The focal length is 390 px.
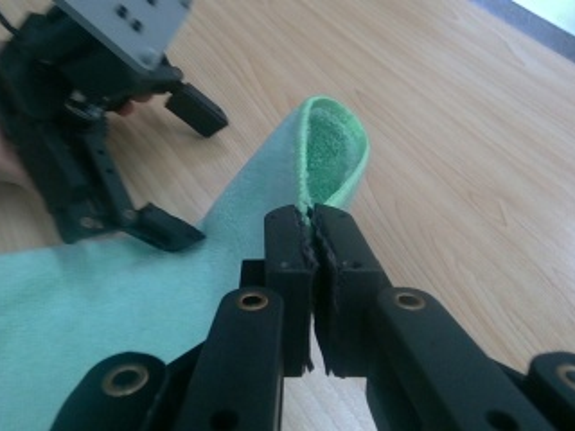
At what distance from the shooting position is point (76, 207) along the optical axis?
17.8cm

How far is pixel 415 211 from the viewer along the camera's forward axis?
26.8 centimetres

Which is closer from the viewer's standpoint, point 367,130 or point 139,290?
point 139,290

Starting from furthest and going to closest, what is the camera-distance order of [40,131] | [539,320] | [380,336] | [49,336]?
1. [539,320]
2. [49,336]
3. [40,131]
4. [380,336]

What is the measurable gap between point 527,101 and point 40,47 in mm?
364

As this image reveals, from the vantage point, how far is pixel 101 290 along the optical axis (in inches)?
8.42

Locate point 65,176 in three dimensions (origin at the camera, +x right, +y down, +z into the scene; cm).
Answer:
(-10.0, -1.7, 17.0)

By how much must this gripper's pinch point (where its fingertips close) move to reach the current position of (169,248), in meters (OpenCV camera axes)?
(-0.070, 0.010, 0.104)

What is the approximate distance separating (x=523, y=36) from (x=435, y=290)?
12.54 inches

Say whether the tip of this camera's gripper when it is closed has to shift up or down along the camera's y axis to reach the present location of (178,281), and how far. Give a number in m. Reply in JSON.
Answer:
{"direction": "down", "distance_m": 0.029}

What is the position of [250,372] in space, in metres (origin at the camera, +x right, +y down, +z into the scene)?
(-0.005, 0.023, 0.056)

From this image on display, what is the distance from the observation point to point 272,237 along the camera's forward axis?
3.68 inches

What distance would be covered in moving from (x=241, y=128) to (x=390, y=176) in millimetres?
116

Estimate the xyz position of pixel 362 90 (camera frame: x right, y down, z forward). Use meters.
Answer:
(0.063, -0.106, 0.334)

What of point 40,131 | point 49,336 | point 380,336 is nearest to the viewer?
point 380,336

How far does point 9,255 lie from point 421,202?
26.2 cm

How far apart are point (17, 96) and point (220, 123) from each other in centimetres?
12.8

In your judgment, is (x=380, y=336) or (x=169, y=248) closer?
(x=380, y=336)

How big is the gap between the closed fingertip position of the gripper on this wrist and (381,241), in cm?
15.0

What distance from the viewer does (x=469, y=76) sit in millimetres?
359

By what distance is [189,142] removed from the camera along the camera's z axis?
11.16 inches

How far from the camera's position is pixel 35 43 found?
0.156 m

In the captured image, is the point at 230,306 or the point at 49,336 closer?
the point at 230,306

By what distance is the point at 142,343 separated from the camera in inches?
7.86

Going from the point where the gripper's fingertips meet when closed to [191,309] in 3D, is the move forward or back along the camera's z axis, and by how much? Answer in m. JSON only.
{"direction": "forward", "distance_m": 0.098}

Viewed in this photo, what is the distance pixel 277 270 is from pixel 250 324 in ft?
0.052

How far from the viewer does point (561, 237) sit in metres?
0.267
